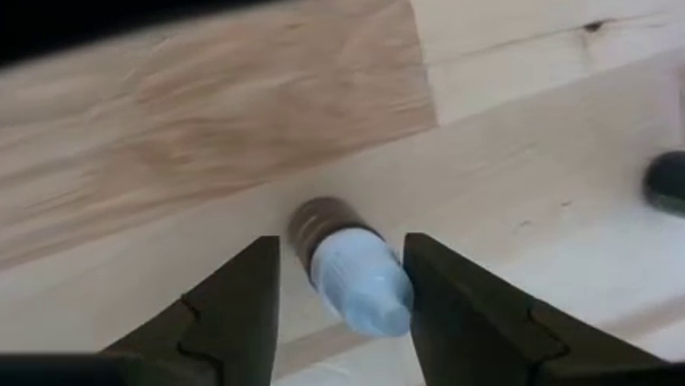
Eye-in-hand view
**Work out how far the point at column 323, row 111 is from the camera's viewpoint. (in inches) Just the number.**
4.9

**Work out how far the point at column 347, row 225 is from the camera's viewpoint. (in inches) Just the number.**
4.8

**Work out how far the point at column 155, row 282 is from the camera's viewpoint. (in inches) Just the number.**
4.9

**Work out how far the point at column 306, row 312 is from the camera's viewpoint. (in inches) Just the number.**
5.4

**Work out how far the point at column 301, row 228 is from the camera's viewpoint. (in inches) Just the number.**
5.0

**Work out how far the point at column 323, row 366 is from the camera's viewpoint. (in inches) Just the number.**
5.7

